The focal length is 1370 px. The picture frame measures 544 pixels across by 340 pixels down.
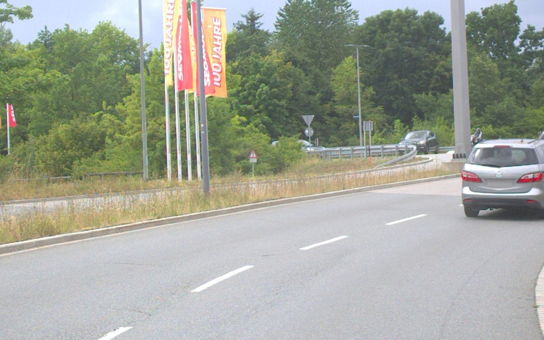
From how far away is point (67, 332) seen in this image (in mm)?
11540

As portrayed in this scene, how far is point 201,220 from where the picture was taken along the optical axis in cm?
2671

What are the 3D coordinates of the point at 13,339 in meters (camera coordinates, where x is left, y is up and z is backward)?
(2.11, -1.38, -11.18)

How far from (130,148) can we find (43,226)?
53341 millimetres

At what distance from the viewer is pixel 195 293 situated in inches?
584

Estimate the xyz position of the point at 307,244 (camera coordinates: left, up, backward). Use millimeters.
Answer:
(-562, -1156, -21611)

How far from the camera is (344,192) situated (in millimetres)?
34599

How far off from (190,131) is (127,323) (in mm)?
44252

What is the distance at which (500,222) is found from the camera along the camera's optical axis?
87.8ft

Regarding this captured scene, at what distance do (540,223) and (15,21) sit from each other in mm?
22154

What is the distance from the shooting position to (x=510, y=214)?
28.9m

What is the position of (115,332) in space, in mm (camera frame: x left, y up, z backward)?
(1323, -1371, -11577)

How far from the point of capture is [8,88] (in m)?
39.5

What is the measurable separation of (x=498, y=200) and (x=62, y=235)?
9578 millimetres

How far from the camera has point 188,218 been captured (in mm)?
26039

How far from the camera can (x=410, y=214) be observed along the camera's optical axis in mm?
28771
